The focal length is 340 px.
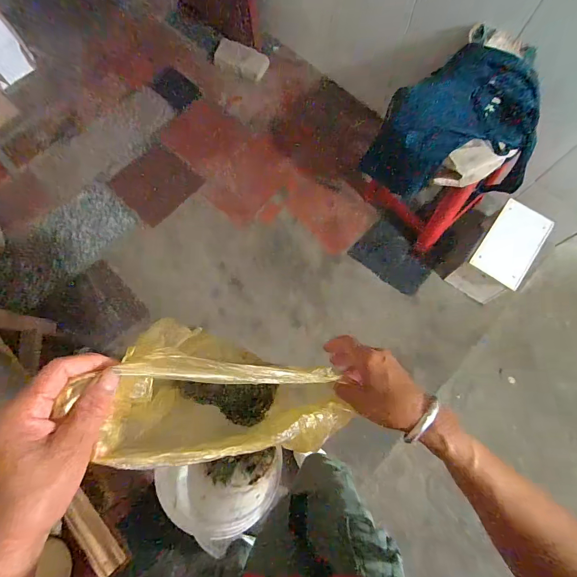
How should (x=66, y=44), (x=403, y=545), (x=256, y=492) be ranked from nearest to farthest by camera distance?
(x=256, y=492), (x=403, y=545), (x=66, y=44)

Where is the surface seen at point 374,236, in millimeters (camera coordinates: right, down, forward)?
(350, -211, 1397)

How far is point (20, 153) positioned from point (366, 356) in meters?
1.860

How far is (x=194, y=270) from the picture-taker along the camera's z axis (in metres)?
1.340

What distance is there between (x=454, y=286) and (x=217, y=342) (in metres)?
1.187

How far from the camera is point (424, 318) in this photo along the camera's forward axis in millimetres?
1360

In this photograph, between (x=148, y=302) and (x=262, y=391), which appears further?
(x=148, y=302)

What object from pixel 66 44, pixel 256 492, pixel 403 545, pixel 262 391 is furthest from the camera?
pixel 66 44

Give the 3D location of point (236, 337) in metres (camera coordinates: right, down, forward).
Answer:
(-0.200, 0.189, 1.312)

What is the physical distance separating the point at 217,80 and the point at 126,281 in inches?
40.56

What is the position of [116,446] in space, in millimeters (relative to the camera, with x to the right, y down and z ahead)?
(-132, 121, 262)

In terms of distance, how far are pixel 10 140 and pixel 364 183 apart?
156.3 cm

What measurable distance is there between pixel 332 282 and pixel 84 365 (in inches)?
46.62

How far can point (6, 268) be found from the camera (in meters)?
1.311

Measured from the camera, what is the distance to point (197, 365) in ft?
0.973

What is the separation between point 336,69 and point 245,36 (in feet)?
1.483

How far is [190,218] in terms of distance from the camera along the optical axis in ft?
4.498

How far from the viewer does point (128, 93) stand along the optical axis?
159.9 cm

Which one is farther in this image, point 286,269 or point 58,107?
point 58,107

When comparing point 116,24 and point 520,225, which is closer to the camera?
point 520,225

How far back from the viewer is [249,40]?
5.290 feet

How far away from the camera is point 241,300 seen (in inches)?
53.52

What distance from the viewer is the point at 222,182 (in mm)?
1476
